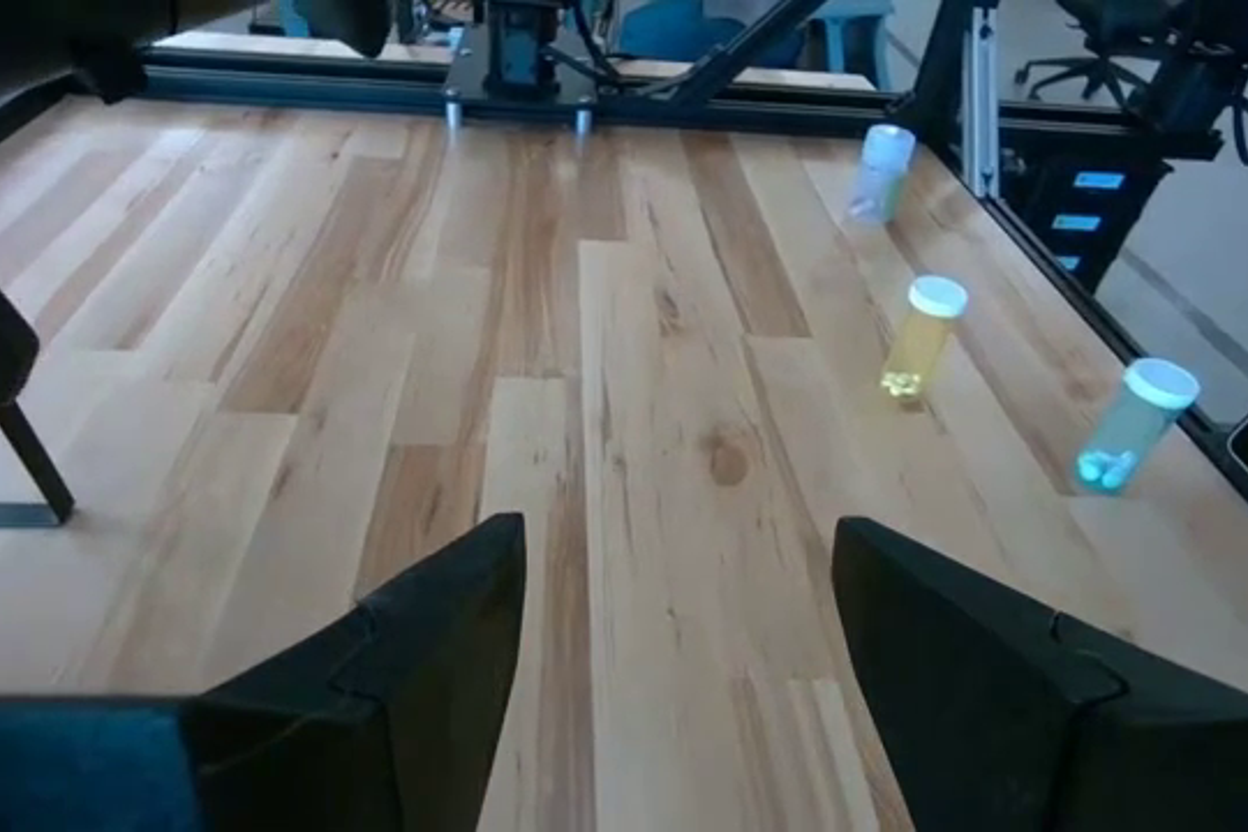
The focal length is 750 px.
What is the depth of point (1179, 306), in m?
2.225
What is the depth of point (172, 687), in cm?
24.7
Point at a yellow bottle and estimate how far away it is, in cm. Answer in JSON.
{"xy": [925, 340], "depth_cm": 37.0}
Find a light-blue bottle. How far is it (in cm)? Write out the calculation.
Position in the image: (1126, 426)
Endpoints: (1101, 492), (1171, 364)
Apparent span = sqrt((1171 - 1101)**2 + (492 - 364)**2) = 146 px
Real span ~ 6.8 cm
Depth = focal length * real span / apparent span = 750 * 6.8 / 146 = 34.9 cm
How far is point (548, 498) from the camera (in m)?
0.322
